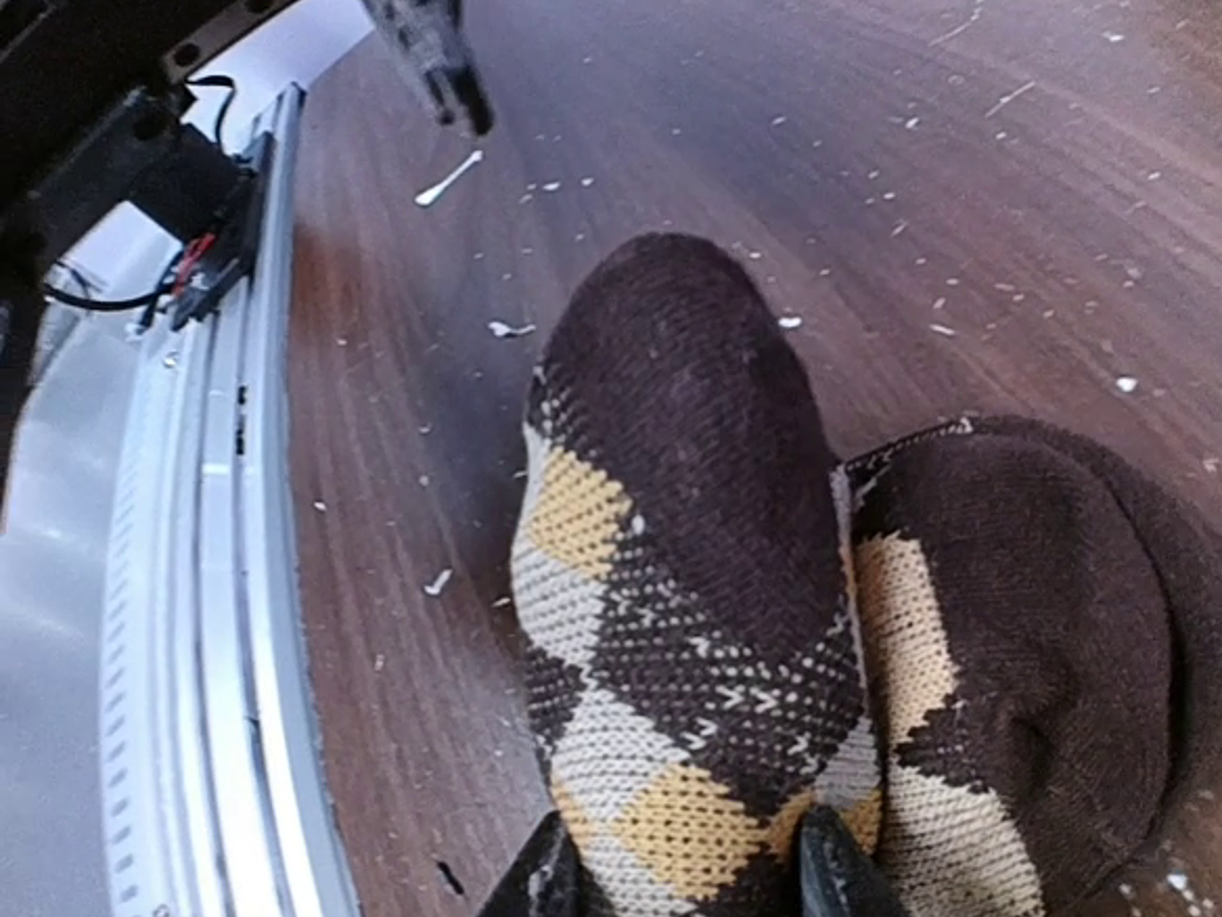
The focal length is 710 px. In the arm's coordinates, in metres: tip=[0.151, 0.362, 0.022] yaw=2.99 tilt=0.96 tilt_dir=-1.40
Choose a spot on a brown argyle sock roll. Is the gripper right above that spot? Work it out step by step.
Brown argyle sock roll: at (695, 681)
Spot straight below the gripper: (690, 843)
Error right in the image ≈ 0.012 m
Error up in the image ≈ 0.020 m
Image right, in the arm's axes = (cos(yaw), sin(yaw)) = (cos(2.99), sin(2.99)) = (-0.989, 0.151)
Image up, in the arm's axes = (-sin(yaw), cos(yaw)) = (-0.151, -0.989)
Move = error right * image right + error up * image up = 0.012 * (-0.989, 0.151) + 0.020 * (-0.151, -0.989) = (-0.015, -0.018) m
Target = tip + move = (0.151, 0.362) + (-0.015, -0.018) = (0.136, 0.344) m
Length of the move = sqrt((-0.015)^2 + (-0.018)^2) = 0.023 m
Lined up (within 0.02 m)? 0.023 >= 0.02, so no
